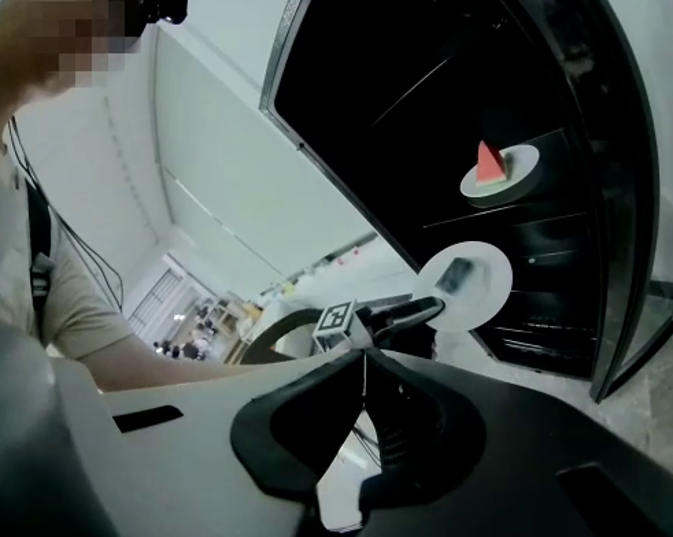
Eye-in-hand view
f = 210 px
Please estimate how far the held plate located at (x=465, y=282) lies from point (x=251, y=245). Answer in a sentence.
The direct distance between the held plate located at (x=465, y=282) and point (x=251, y=245) works out to 226.0 centimetres.
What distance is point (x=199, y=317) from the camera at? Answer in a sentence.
From the viewpoint of this photo, point (x=199, y=317) is 448.2 centimetres away.
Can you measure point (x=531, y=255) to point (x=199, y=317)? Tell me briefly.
The distance separating point (x=531, y=255) and point (x=199, y=317) is roughly 565.8 centimetres.
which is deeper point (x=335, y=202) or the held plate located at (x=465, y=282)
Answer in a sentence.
Of point (x=335, y=202) and the held plate located at (x=465, y=282), the more distant from the viewpoint is point (x=335, y=202).
